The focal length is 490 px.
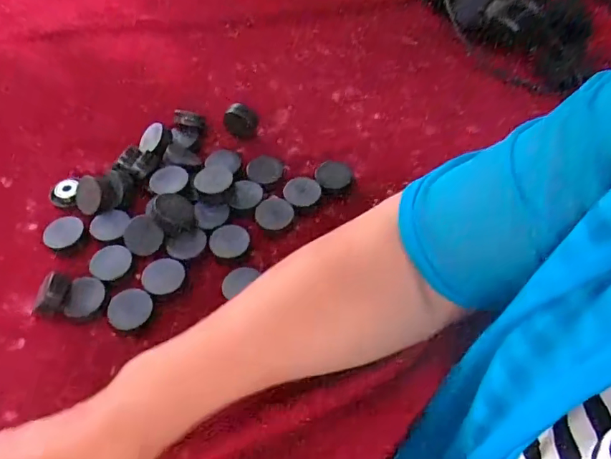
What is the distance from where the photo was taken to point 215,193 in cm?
42.0

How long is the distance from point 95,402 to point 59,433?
0.023 m

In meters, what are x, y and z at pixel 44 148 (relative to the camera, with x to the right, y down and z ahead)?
(-0.249, -0.077, 0.467)

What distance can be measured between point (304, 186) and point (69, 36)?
0.774 ft

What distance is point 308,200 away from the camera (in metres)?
0.424

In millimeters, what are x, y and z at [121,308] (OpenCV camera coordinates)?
(-138, 59, 368)

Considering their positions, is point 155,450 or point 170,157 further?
point 170,157

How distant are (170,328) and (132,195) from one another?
127 millimetres

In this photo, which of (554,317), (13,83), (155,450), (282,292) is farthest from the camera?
(13,83)

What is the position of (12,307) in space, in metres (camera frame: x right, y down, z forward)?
(-0.222, 0.059, 0.371)

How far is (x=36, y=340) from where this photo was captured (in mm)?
355

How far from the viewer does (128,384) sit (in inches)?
11.33

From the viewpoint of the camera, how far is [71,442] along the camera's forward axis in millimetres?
264

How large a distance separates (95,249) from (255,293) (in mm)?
156

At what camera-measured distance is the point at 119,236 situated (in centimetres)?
40.1

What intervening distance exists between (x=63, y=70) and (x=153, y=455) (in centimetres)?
33.8

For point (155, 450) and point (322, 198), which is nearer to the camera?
point (155, 450)

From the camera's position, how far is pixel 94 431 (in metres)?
0.269

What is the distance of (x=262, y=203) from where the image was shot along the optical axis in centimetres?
42.0

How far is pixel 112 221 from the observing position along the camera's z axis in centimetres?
41.2

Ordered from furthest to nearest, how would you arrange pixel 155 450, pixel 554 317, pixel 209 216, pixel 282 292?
pixel 209 216 → pixel 282 292 → pixel 155 450 → pixel 554 317

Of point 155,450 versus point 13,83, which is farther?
point 13,83

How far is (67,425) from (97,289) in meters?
0.126
